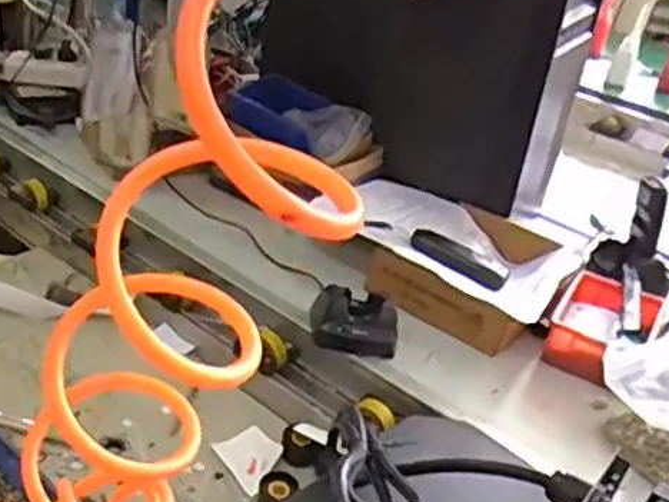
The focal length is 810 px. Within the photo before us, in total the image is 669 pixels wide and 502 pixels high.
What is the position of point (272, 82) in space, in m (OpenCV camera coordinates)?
(-0.087, -0.228, 1.122)

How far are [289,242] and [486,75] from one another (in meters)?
0.31

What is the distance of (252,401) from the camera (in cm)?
86.0

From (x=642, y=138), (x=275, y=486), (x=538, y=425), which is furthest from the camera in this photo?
(x=642, y=138)

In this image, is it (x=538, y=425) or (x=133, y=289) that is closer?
(x=133, y=289)

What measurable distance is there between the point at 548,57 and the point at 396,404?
1.474 feet

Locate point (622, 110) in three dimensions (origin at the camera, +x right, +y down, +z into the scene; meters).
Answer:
(0.578, -0.283, 1.810)

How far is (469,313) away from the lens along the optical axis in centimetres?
90.5

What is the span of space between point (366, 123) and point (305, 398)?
0.40m

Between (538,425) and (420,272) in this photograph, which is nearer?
(538,425)

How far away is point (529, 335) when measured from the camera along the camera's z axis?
0.94m

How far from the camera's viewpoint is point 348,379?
0.85 metres

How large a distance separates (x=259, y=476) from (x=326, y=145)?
0.47m

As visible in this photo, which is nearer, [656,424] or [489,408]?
[656,424]

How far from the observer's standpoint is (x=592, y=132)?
1764 mm

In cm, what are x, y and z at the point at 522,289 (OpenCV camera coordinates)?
(20.6, 4.5, 95.6)

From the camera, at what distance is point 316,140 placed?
1092 millimetres

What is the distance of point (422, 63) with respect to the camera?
1083 millimetres

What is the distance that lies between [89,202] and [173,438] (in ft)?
1.50

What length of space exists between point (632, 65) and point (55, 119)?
126.2cm

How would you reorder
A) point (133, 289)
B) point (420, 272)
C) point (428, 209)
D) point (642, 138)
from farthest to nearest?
1. point (642, 138)
2. point (428, 209)
3. point (420, 272)
4. point (133, 289)

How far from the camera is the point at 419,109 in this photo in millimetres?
1105

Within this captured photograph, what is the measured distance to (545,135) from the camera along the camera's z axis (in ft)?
3.61
